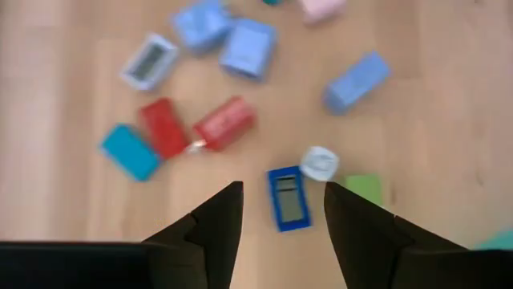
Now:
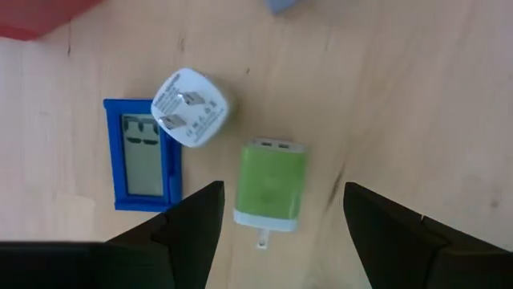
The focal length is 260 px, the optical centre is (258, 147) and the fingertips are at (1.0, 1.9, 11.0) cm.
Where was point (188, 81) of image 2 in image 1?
[318, 151]
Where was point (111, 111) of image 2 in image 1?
[271, 177]
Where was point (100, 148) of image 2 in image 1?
[257, 202]
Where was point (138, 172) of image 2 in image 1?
[286, 208]
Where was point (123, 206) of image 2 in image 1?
[284, 229]
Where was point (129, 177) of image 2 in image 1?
[281, 212]
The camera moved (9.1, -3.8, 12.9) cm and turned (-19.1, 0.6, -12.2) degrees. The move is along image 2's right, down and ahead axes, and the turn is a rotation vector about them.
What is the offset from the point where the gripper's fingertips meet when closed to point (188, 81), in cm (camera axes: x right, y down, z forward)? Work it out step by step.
Same point in image 1: (318, 151)
Lens distortion: small
With the camera's turn undone = (318, 151) rotated by (19.1, -0.6, 12.2) degrees = (325, 75)
Shift in x = 325 - 188 = 137 px
Pixels from centre = 325 - 258 = 67 px
Depth = (focal length * move right - pixels from centre * move ahead) / shift = (260 * 9.1 - 67 * 12.9) / 137 = (2366 - 864.3) / 137 = 1501.7 / 137 = 11.0 cm
Right of the camera = (x - centre x) * depth / focal length = (188 - 258) * 11.0 / 260 = -3.0 cm
Down from the camera = (y - centre y) * depth / focal length = (81 - 147) * 11.0 / 260 = -2.8 cm
From the fingertips = (right, down, depth) - fingertips = (-3.0, -2.8, 11.0) - (1.0, 1.9, 11.0) = (-4.0, -4.7, 0.0) cm
Would the fingertips close on that exact spot? no
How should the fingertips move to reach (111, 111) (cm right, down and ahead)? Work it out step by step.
Same point in image 1: (271, 177)
Lens distortion: small
With the camera's turn undone = (271, 177) rotated by (19.1, -0.6, 12.2) degrees = (271, 92)
Shift in x = 271 - 111 = 160 px
Pixels from centre = 271 - 258 = 13 px
Depth = (focal length * move right - pixels from centre * move ahead) / shift = (260 * 9.1 - 13 * 12.9) / 160 = (2366 - 167.7) / 160 = 2198.3 / 160 = 13.7 cm
Right of the camera = (x - centre x) * depth / focal length = (111 - 258) * 13.7 / 260 = -7.7 cm
Down from the camera = (y - centre y) * depth / focal length = (111 - 147) * 13.7 / 260 = -1.9 cm
From the fingertips = (right, down, depth) - fingertips = (-7.7, -1.9, 13.7) - (1.0, 1.9, 11.0) = (-8.7, -3.8, 2.7) cm
Would the fingertips close on that exact spot? no
